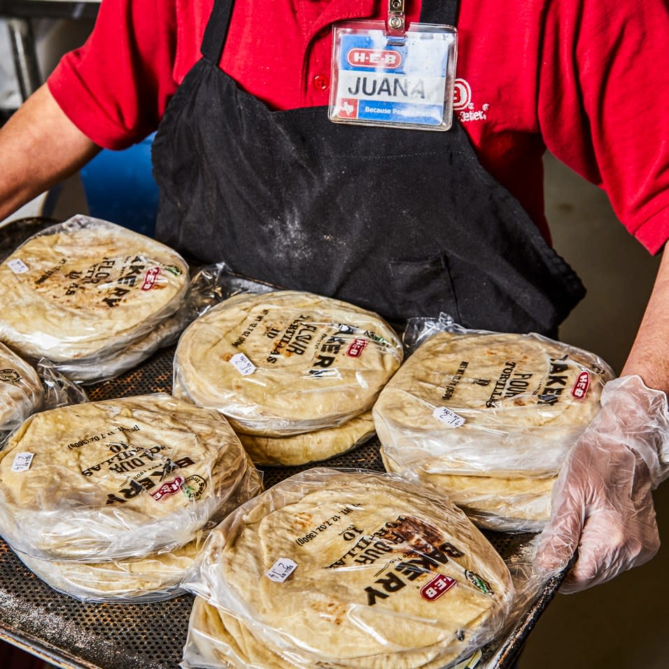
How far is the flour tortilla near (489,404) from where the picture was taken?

Approximately 86.1 centimetres.

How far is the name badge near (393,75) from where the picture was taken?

Approximately 92.3 centimetres.

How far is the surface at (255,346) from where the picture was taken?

Approximately 93.3 centimetres.

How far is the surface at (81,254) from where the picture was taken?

Approximately 102.7 centimetres.

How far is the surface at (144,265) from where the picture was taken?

Approximately 100.5 centimetres.

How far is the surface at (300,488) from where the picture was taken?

Approximately 82.0 centimetres.

